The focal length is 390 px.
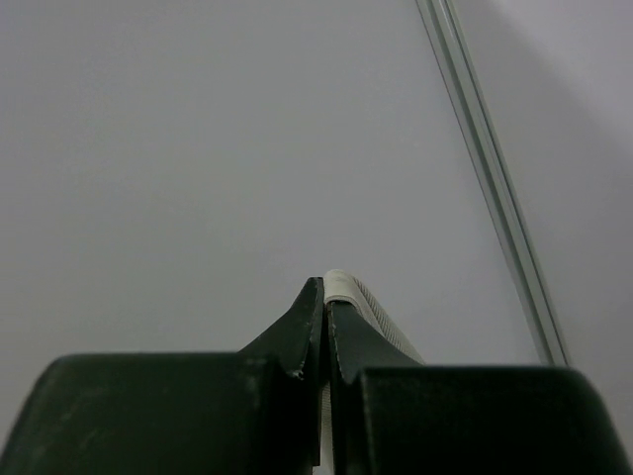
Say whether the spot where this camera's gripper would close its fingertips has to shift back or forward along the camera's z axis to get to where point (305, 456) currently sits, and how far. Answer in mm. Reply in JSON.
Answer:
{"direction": "back", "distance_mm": 77}

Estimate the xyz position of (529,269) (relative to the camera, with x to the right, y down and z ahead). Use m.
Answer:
(0.292, 0.044, 0.538)

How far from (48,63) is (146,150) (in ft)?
0.27

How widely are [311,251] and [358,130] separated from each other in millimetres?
148

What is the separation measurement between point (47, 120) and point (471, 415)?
30.5 centimetres

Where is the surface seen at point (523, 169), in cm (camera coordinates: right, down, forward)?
(27.0, -9.1, 51.2)

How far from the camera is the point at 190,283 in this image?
27.9 centimetres

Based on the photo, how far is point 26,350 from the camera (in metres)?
0.22

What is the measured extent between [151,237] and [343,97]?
0.24m

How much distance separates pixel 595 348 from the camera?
52.7 cm

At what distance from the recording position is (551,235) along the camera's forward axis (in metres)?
0.52

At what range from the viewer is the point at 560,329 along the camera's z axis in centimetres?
55.2

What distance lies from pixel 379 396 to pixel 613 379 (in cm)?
65.8

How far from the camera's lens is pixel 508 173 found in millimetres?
524

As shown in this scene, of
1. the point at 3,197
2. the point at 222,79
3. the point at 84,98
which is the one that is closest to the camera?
the point at 3,197

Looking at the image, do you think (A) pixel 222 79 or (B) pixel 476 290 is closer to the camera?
(A) pixel 222 79

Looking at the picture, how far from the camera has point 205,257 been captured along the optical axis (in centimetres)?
28.9

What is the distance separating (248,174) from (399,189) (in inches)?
7.15

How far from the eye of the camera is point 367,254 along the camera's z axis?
38.5 centimetres

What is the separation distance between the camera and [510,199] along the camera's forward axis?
0.53 metres

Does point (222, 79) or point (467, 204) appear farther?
point (467, 204)

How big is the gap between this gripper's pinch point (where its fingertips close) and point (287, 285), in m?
0.18

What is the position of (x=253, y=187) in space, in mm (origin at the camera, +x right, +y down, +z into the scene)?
(-57, -42, 323)

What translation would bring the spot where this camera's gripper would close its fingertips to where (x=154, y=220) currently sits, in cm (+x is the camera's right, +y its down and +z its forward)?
(-11.9, -3.2, 12.4)

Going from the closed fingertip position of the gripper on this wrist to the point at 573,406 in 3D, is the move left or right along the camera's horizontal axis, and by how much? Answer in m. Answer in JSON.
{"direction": "right", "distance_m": 0.020}

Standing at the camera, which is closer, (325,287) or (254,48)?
(325,287)

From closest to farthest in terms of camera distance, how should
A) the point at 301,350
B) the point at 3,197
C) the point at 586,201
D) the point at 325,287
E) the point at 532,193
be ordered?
the point at 301,350 < the point at 325,287 < the point at 3,197 < the point at 586,201 < the point at 532,193
